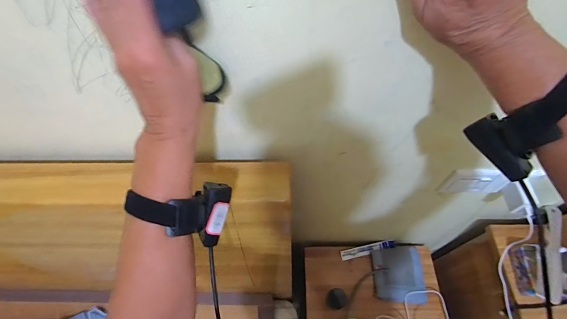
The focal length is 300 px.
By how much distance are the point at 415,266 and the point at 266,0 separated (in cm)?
89.6

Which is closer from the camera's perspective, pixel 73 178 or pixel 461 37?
pixel 461 37

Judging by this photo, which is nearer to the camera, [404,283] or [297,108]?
[297,108]

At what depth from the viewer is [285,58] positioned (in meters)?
0.352

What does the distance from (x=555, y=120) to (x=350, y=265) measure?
79.6 cm

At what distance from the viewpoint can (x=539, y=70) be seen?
9.77 inches

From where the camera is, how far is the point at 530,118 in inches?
10.32

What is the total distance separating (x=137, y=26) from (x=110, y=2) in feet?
0.092

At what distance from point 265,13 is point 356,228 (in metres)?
0.818

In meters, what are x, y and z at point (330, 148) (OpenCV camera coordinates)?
(0.081, -0.019, 0.521)

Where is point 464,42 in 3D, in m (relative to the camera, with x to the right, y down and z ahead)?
(0.162, -0.105, 0.272)

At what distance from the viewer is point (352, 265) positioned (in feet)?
3.128

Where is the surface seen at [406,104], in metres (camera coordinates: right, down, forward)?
(0.170, -0.075, 0.418)

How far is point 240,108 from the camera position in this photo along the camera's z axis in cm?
43.4

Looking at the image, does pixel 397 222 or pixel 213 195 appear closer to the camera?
pixel 213 195

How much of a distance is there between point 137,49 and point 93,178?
369 millimetres

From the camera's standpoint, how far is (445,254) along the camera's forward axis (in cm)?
96.2

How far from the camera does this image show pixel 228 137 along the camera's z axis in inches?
19.60

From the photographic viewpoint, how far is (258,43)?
13.23 inches

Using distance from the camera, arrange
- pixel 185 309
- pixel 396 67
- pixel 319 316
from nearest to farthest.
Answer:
pixel 185 309 → pixel 396 67 → pixel 319 316

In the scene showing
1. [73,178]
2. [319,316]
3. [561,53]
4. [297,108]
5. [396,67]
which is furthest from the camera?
[319,316]

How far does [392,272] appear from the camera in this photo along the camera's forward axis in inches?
36.53

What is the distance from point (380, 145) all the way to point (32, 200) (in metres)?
0.577
